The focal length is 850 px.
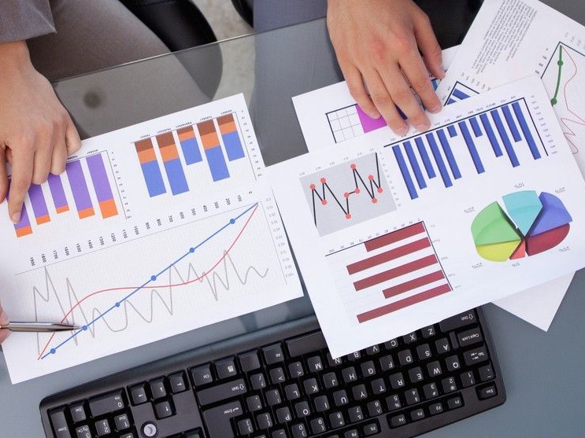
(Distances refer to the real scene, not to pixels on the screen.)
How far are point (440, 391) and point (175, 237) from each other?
0.31 metres

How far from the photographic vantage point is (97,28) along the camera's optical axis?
101 cm

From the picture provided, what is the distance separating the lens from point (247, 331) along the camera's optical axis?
894 mm

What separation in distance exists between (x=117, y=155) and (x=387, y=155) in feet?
0.93

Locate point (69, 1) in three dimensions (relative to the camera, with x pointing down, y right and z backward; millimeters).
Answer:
(-264, -269, -1004)

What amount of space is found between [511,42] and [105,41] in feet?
1.56

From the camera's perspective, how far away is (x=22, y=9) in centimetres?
87

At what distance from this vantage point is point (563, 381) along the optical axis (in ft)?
2.97

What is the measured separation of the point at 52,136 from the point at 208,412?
318mm

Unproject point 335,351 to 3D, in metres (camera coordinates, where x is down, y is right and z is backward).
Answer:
(0.13, 0.04, -0.87)

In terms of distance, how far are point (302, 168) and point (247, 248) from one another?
10cm

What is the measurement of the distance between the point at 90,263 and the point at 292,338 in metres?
0.22

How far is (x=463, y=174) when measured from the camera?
893 mm

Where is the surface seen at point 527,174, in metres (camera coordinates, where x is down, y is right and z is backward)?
(-0.05, 0.25, -0.90)

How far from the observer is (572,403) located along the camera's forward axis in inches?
35.6

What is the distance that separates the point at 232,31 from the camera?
161cm

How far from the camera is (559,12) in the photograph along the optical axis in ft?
3.05

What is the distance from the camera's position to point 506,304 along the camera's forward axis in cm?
90
